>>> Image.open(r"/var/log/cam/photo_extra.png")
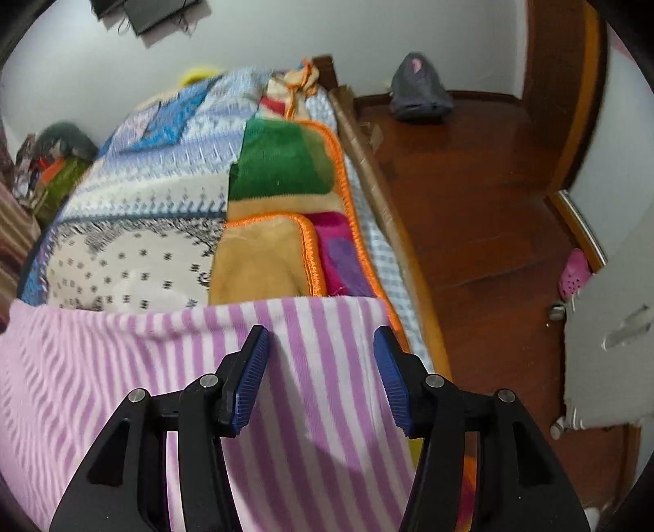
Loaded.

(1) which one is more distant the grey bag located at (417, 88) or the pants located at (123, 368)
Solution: the grey bag
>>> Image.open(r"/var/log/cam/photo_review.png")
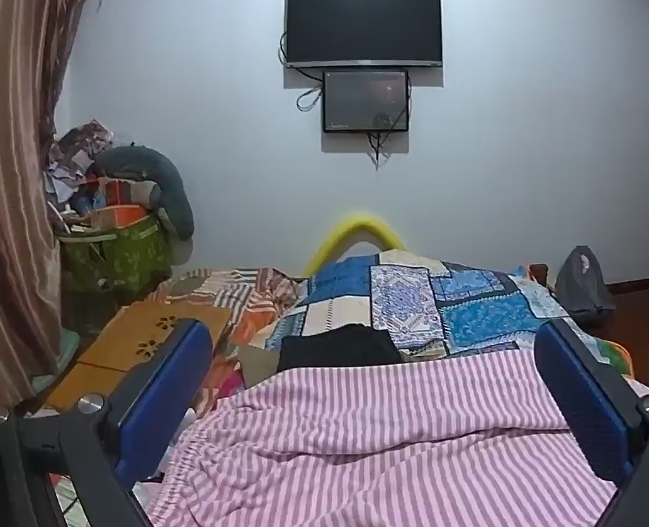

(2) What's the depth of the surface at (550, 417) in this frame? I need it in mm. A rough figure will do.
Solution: 456 millimetres
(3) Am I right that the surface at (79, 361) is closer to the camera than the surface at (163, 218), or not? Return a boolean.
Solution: true
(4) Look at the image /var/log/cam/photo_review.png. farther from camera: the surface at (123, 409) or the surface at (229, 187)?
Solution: the surface at (229, 187)
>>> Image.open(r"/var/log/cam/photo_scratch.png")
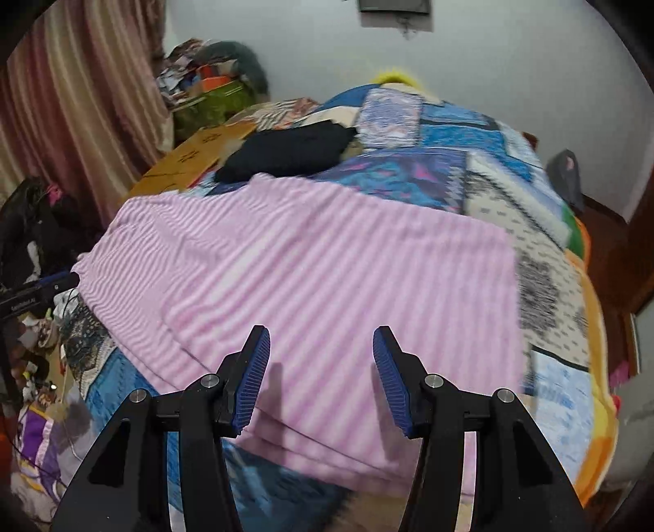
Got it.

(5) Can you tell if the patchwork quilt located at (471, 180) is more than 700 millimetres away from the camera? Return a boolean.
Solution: false
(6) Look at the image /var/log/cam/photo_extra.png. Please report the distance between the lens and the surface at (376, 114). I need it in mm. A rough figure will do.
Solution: 1192 millimetres
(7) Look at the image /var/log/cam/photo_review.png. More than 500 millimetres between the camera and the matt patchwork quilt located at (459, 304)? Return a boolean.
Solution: true
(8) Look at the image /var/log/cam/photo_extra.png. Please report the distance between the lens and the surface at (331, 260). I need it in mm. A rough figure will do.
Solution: 185 millimetres
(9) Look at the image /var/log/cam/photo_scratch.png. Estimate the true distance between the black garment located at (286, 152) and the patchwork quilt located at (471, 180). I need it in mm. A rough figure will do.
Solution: 313 millimetres
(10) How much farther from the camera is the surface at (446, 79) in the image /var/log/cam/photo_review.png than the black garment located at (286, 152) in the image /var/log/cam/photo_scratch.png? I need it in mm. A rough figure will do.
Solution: 1186 millimetres
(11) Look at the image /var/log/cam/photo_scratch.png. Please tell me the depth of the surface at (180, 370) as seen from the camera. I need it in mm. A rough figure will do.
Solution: 156 millimetres
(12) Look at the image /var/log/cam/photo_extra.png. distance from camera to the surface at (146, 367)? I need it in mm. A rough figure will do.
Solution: 123 millimetres
